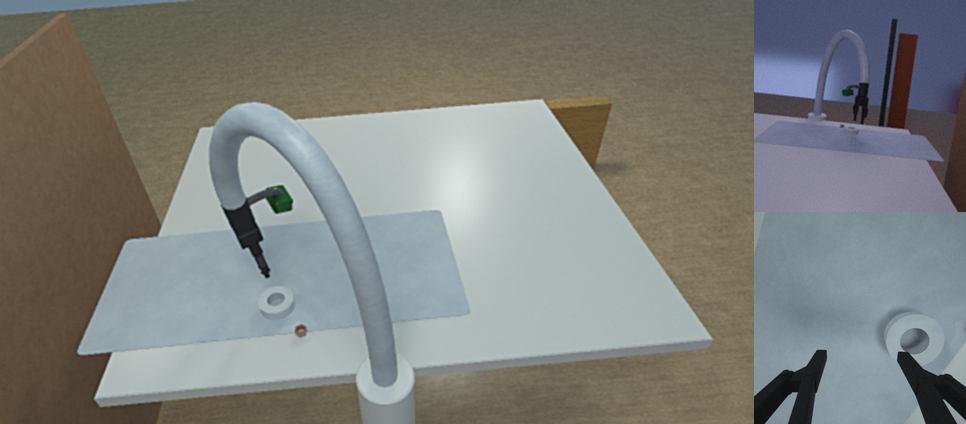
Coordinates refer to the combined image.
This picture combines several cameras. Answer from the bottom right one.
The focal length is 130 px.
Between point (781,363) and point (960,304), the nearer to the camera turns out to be point (960,304).
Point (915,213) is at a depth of 150mm.
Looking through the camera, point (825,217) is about 152mm away.
